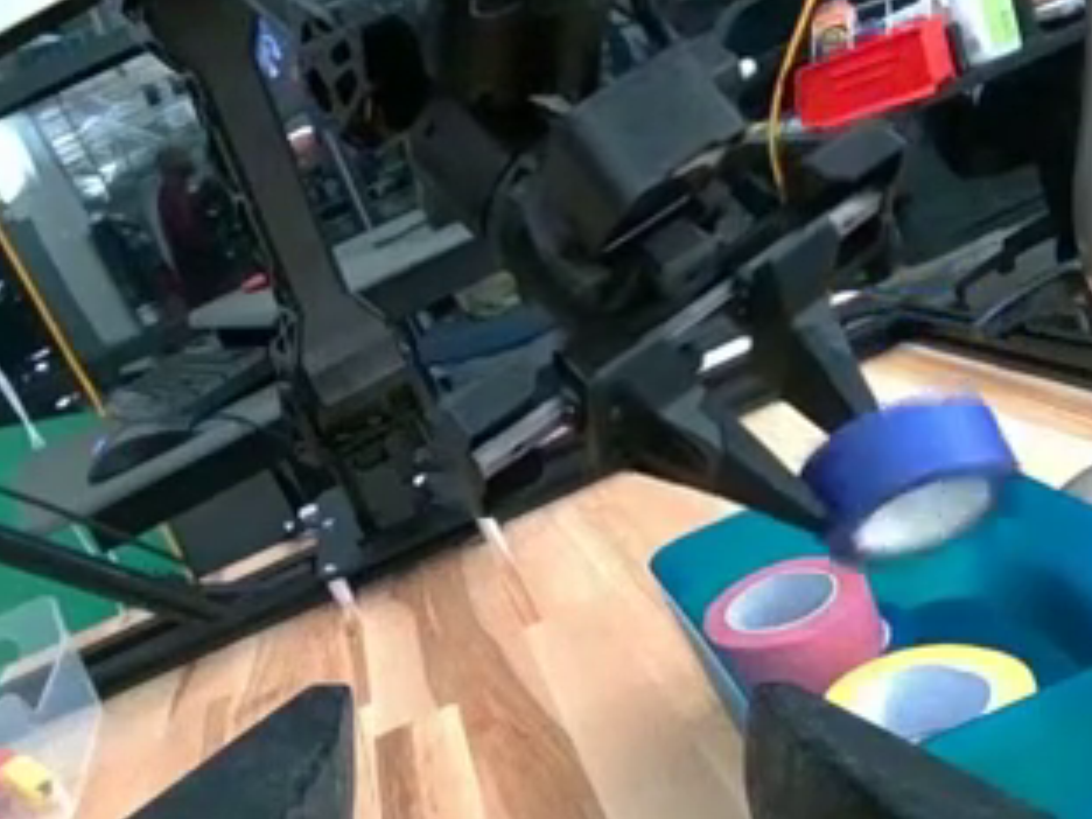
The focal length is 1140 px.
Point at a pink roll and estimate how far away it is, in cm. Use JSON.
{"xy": [792, 624], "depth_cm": 35.7}
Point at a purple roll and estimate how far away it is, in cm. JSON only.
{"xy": [908, 474], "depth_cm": 33.4}
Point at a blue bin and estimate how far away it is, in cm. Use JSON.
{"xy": [1072, 589], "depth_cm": 38.0}
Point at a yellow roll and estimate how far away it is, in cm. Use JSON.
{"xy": [932, 687], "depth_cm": 33.4}
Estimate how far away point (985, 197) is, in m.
2.732
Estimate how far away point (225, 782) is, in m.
0.084
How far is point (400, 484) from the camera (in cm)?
77.2
